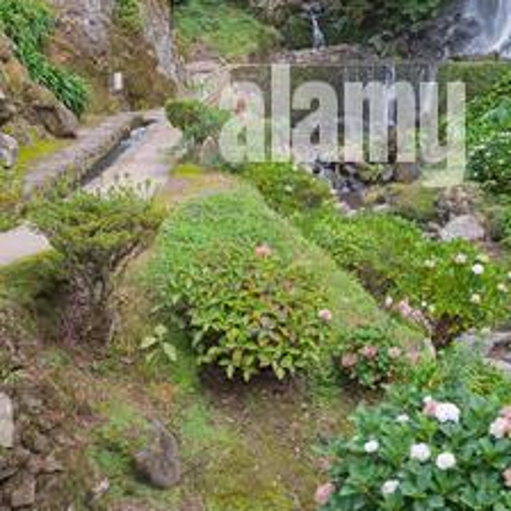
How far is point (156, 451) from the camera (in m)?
4.801
